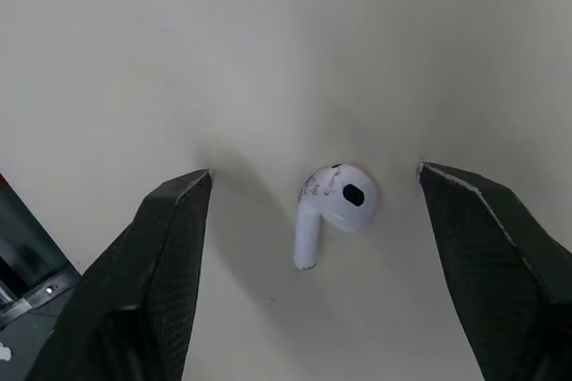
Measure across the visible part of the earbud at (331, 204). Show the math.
True size ≈ 2.3 cm
Opposite edges: (295, 234), (368, 176)
Size in pixels = sqrt((368 - 295)^2 + (234 - 176)^2) = 93 px
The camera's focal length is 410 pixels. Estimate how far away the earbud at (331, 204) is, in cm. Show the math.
Distance = focal length * true size / size in pixels = 410 * 2.3 / 93 = 10.1 cm
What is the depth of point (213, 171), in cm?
10.7
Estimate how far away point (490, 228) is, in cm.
6.9
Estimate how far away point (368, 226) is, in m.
0.103
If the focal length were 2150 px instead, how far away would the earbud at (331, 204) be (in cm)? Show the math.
Distance = focal length * true size / size in pixels = 2150 * 2.3 / 93 = 53.2 cm
